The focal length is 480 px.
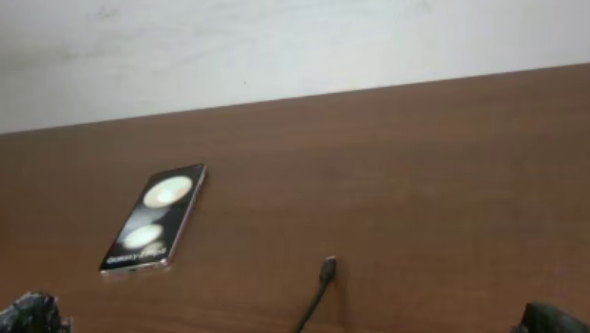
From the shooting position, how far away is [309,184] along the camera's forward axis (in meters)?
0.485

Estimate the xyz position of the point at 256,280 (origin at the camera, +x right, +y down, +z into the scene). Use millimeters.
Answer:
(-30, 89, 378)

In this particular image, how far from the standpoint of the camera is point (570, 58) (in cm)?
55.0

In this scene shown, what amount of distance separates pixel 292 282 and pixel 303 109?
1.074ft

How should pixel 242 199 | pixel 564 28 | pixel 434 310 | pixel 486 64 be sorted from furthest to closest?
pixel 486 64
pixel 564 28
pixel 242 199
pixel 434 310

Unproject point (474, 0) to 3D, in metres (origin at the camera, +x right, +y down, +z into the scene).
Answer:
(0.210, -0.194, 0.550)

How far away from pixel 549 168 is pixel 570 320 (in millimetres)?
363

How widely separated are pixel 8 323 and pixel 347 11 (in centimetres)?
58.2

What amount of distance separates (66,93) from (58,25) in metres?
0.127

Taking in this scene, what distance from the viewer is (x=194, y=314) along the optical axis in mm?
362

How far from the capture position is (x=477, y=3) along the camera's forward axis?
55.1 centimetres

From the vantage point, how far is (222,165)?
22.55 inches

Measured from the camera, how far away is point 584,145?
417mm

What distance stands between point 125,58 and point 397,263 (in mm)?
585

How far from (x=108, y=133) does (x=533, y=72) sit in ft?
2.088

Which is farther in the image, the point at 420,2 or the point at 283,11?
the point at 283,11

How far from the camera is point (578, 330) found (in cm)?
7.8

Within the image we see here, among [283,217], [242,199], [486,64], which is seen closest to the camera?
[283,217]

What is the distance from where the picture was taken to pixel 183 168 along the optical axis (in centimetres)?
58.0

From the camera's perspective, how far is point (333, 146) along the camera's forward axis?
0.540m

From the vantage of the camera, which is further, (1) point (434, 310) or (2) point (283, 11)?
(2) point (283, 11)

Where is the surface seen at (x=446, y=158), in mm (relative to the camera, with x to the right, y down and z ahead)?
(145, -8, 458)

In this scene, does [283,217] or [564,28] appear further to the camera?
[564,28]
